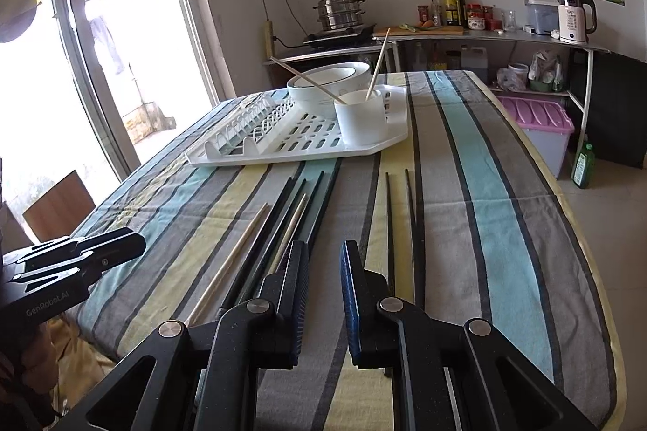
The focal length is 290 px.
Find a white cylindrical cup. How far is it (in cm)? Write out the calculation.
Location: (361, 118)
Edges: (338, 121), (385, 114)
Span in the image = √((385 − 338)² + (121 − 114)²) = 48 px
Actual span ≈ 6.2 cm
Distance from the camera = focal length × actual span ÷ span in the image = 290 × 6.2 ÷ 48 = 37.5 cm
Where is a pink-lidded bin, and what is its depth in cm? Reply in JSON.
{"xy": [547, 125], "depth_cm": 100.6}
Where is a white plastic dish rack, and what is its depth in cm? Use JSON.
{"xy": [270, 131], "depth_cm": 46.6}
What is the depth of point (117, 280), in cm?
25.9
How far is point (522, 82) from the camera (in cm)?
119.5
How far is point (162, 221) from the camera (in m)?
0.347
